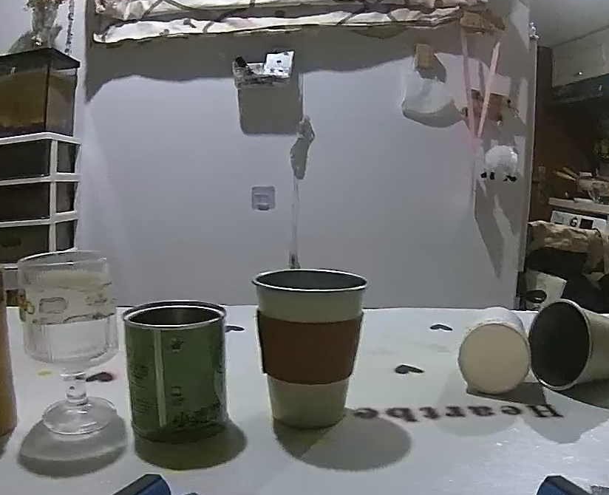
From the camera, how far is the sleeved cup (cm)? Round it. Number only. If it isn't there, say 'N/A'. 37
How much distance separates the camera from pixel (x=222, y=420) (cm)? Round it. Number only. 38
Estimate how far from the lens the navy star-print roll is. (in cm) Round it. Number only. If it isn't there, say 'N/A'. N/A
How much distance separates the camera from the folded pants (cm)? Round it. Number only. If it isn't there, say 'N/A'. N/A
